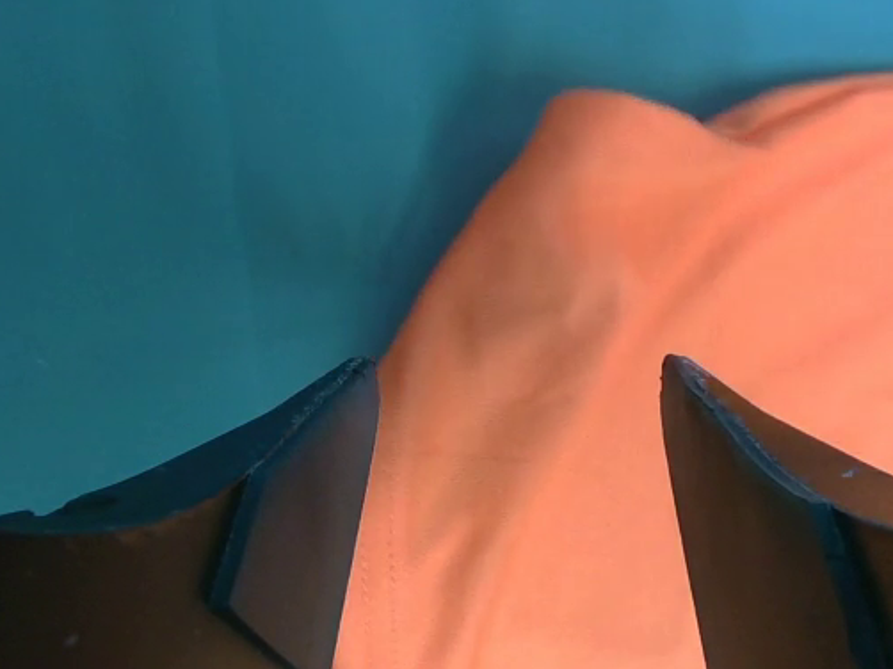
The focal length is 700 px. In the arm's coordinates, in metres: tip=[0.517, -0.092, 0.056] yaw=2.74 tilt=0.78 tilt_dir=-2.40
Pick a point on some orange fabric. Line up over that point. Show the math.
Orange fabric: pixel (852, 244)
Where the gripper would land: (473, 343)
Gap right in the picture ≈ 0.127 m
Gap up in the picture ≈ 0.019 m
Picture right, in the arm's axes = (cos(yaw), sin(yaw)) = (cos(2.74), sin(2.74)) = (-0.920, 0.391)
Picture up, in the arm's axes = (-sin(yaw), cos(yaw)) = (-0.391, -0.920)
Move = gap right × picture right + gap up × picture up = 0.127 × (-0.920, 0.391) + 0.019 × (-0.391, -0.920) = (-0.124, 0.032) m
Goal = tip + move = (0.517, -0.092) + (-0.124, 0.032) = (0.393, -0.060) m
Distance to move = √((-0.124)² + 0.032²) = 0.128 m
Lined up to begin with (within 0.02 m)? 0.128 ≥ 0.02, so no
